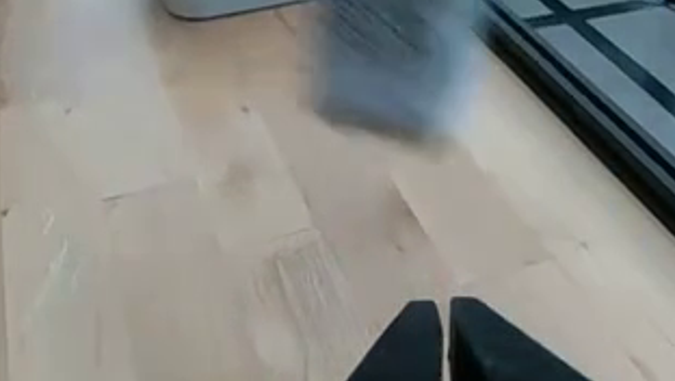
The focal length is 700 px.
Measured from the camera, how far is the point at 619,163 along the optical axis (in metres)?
0.36

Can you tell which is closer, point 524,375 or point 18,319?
point 524,375

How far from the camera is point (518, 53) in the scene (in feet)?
1.42

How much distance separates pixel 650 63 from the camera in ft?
6.70

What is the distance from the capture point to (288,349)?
286mm

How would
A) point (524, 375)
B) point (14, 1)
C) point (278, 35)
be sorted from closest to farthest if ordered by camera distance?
point (524, 375), point (278, 35), point (14, 1)

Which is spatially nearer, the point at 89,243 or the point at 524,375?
the point at 524,375

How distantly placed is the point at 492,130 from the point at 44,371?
257mm

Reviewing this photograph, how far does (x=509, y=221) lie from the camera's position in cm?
34.0

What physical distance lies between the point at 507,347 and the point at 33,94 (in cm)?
39.8

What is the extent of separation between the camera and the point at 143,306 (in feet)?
0.99

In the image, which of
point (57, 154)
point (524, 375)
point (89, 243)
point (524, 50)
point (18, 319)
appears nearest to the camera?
point (524, 375)

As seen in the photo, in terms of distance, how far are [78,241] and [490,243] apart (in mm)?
193

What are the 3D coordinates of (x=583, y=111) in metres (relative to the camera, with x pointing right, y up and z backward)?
(0.136, 0.044, -0.382)

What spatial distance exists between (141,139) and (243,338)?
0.491 feet

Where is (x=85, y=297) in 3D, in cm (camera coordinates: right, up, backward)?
(-10.9, -4.7, -30.7)

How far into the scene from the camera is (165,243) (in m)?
0.33

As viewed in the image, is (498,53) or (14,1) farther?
(14,1)

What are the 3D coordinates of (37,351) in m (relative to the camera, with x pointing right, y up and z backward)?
(-0.121, -0.065, -0.286)

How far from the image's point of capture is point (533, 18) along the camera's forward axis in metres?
2.25

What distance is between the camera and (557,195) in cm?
35.3

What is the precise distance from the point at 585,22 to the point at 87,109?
6.890ft

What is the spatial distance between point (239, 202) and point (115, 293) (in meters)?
0.07
